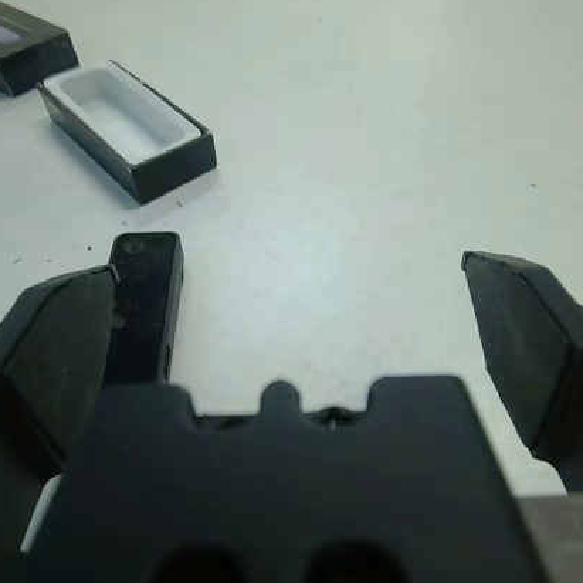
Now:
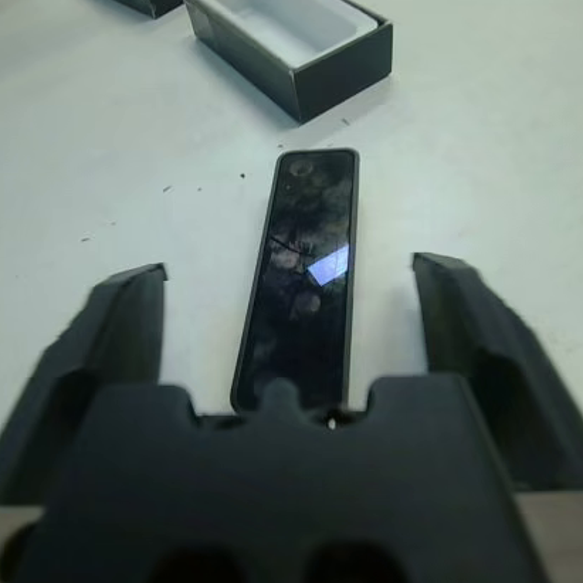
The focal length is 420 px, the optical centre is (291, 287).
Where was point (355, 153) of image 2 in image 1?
[176, 236]
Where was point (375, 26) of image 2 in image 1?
[199, 134]
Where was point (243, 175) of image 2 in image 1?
[89, 247]
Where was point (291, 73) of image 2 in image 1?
[129, 169]
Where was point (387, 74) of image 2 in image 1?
[214, 167]
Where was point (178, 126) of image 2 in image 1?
[30, 203]
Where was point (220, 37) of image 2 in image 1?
[71, 126]
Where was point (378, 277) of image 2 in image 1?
[193, 330]
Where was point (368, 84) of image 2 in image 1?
[197, 174]
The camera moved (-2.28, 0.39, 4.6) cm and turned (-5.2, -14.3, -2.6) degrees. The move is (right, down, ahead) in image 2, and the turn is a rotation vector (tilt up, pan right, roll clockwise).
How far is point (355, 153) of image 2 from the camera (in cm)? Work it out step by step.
Same point in image 1: (176, 236)
Lens distortion: small
With the camera's turn undone = (176, 236) rotated by (5.2, 14.3, 2.6) degrees = (286, 196)
Disparity in x = 286 - 355 = -69 px
Pixels from centre = 286 - 291 = -5 px
Depth = (focal length * move right - pixels from centre * move ahead) / disparity = (420 * (-2.28) - (-5) * 4.6) / (-69) = (-957.6 - (-23)) / (-69) = -934.6 / (-69) = 13.5 cm
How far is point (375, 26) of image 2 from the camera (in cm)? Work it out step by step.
Same point in image 1: (199, 134)
Lens distortion: small
With the camera's turn undone = (199, 134) rotated by (5.2, 14.3, 2.6) degrees = (312, 91)
Disparity in y = 91 - 26 = 65 px
Pixels from centre = 91 - 287 = -196 px
Depth = (focal length * move down - pixels from centre * move ahead) / disparity = (420 * 0.39 - (-196) * 4.6) / 65 = (163.8 - (-901.6)) / 65 = 1065.4 / 65 = 16.4 cm
